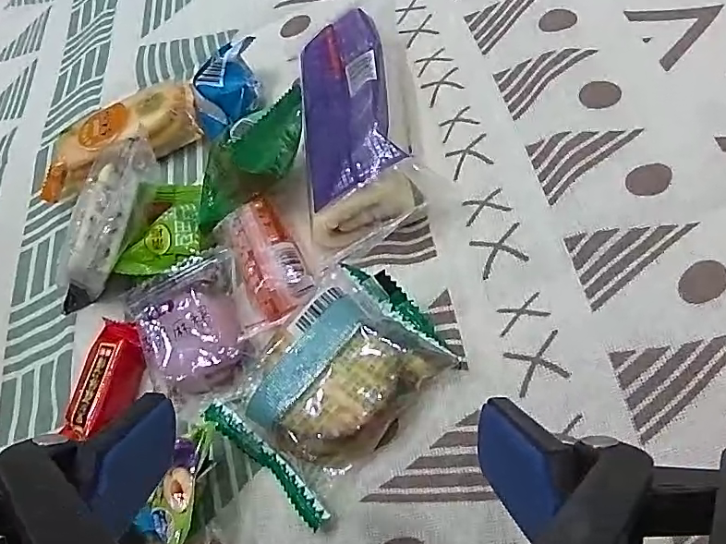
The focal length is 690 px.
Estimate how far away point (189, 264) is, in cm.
27.4
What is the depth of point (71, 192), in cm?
36.0
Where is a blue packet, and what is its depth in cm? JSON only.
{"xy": [226, 89], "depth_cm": 31.9}
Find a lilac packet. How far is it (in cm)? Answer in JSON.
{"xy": [344, 80], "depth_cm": 28.7}
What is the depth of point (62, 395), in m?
0.289
